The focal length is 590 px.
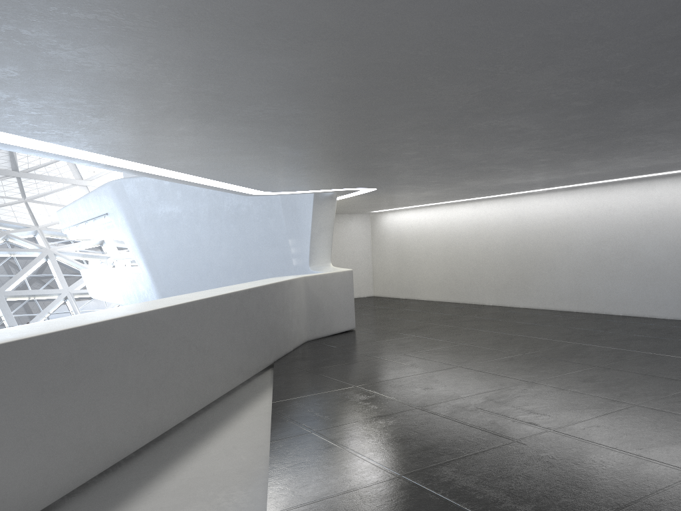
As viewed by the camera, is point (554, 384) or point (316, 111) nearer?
point (316, 111)

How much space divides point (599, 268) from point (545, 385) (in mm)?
9439

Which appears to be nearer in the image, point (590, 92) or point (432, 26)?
point (432, 26)

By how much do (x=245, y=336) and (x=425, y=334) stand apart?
590 centimetres

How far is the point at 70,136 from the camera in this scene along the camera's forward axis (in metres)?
6.71

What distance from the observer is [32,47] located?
4032 mm

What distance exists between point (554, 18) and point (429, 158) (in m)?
6.53

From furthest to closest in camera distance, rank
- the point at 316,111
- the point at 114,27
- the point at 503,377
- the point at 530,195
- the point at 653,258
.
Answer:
the point at 530,195, the point at 653,258, the point at 503,377, the point at 316,111, the point at 114,27

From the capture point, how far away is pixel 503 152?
1048 cm

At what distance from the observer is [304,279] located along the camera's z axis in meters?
15.1

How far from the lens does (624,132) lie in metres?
9.06

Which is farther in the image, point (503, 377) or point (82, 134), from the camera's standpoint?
point (503, 377)

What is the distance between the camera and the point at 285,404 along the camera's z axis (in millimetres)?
9092

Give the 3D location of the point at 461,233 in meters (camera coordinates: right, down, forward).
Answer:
(4.61, -0.82, 22.41)

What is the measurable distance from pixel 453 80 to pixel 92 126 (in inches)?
150

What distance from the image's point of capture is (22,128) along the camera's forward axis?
245 inches

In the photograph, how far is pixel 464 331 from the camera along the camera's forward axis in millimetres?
15466

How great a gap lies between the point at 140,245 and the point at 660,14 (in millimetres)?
23543

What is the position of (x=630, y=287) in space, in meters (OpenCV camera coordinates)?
(8.27, 0.92, 16.84)

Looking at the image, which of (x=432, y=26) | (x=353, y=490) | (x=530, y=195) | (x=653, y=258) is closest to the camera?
(x=432, y=26)

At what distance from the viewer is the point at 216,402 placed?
9773 millimetres

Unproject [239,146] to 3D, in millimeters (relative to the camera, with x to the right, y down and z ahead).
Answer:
(-1378, -1486, 8014)

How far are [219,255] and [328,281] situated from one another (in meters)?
8.00
